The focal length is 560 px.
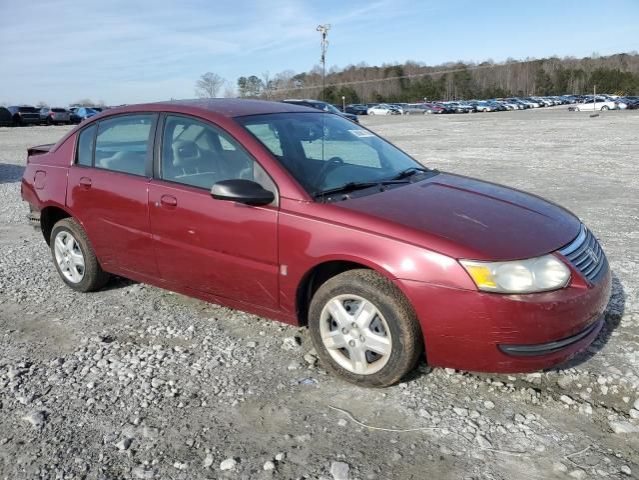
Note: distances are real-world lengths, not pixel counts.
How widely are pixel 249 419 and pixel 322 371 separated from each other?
2.14 feet

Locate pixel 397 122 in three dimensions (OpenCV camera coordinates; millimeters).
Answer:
(5543, -8297, 39469)

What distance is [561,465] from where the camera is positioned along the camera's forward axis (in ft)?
8.31

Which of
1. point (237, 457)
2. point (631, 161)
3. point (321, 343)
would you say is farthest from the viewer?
point (631, 161)

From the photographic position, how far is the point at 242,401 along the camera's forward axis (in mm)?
3117

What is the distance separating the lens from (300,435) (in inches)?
110

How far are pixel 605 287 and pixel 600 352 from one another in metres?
0.58

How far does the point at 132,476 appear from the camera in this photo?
8.27 ft

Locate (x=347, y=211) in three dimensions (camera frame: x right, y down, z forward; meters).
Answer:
(0.16, -0.16, 3.19)

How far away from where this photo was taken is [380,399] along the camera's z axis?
122 inches

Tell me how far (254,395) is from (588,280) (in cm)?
197

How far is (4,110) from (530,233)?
145 feet

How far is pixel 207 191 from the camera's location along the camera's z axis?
3.71 meters

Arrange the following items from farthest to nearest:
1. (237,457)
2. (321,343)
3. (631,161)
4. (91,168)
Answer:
(631,161), (91,168), (321,343), (237,457)

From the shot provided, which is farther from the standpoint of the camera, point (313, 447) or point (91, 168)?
point (91, 168)

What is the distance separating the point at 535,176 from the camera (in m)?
10.9

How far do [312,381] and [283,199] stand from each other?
3.62 ft

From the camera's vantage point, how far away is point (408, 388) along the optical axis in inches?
126

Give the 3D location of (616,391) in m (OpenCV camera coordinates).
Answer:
(1.68, 0.85, 3.15)

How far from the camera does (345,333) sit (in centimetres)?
323

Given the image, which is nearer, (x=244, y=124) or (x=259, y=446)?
(x=259, y=446)

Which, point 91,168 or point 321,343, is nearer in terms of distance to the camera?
point 321,343

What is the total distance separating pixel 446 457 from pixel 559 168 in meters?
10.7
